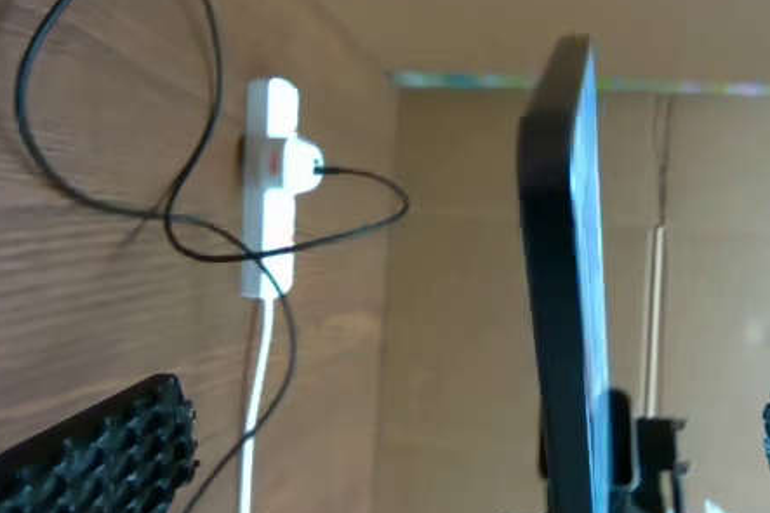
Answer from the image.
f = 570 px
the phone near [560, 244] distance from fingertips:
4 centimeters
